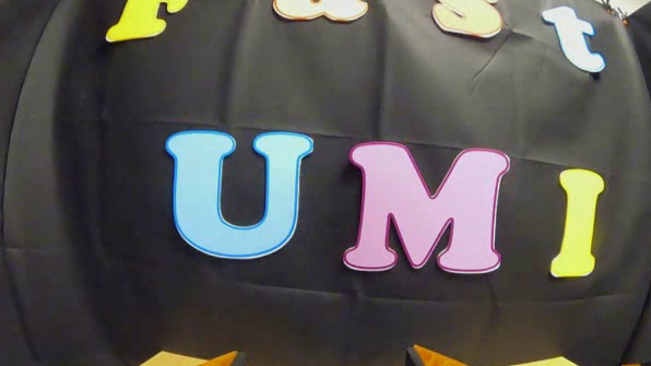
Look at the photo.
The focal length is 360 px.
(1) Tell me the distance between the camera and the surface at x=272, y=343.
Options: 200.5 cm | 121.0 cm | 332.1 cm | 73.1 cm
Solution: 73.1 cm
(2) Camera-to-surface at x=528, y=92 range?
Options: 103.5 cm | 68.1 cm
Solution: 68.1 cm
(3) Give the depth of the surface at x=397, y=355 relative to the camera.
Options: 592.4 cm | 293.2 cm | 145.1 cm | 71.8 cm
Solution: 71.8 cm
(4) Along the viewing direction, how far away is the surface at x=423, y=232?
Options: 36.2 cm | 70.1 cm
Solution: 70.1 cm
